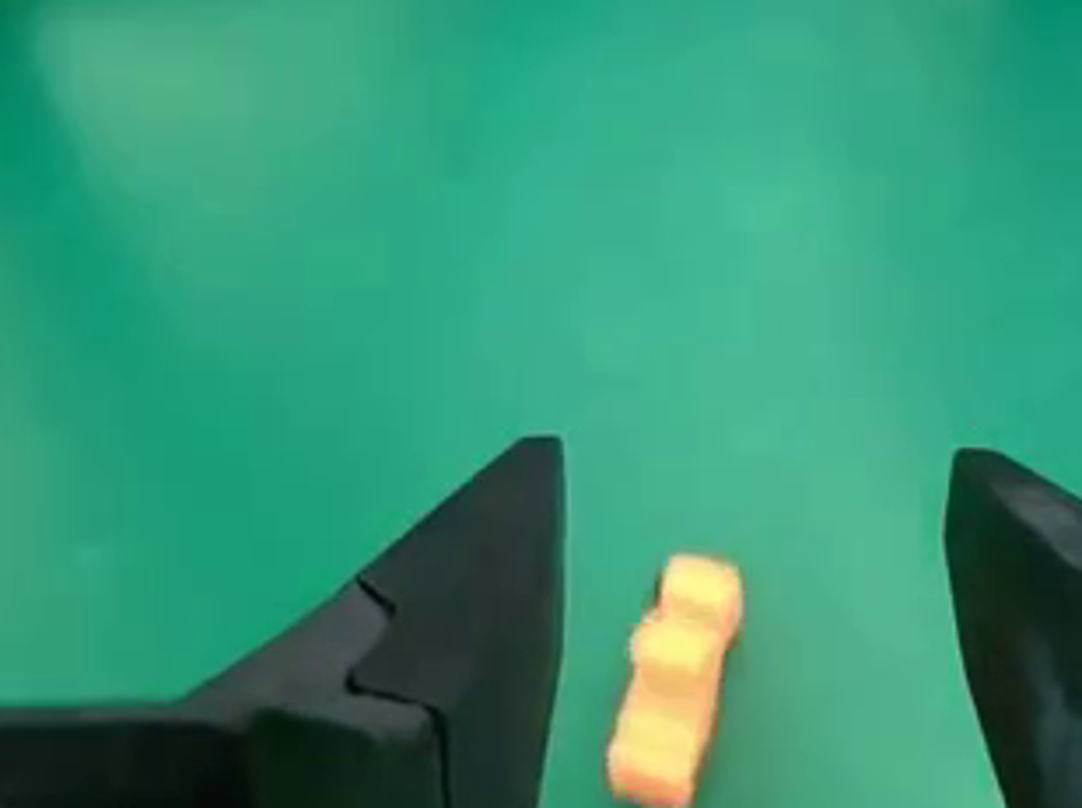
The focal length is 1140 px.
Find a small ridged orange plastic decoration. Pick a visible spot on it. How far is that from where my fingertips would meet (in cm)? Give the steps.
Where the fingertips would meet: at (757, 498), depth: about 10.9 cm
Small ridged orange plastic decoration: at (684, 634), depth: about 16.0 cm
Ahead = object depth - fingertip depth = 16.0 - 10.9 = 5.1 cm
Right of the fingertips: about -0.5 cm
Down from the fingertips: about 2.8 cm
Total distance = sqrt(ahead^2 + right^2 + down^2) = sqrt(5.1^2 + (-0.5)^2 + 2.8^2) = 5.8 cm
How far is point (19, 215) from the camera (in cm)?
23.7
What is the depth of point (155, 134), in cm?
25.1
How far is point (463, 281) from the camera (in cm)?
21.9
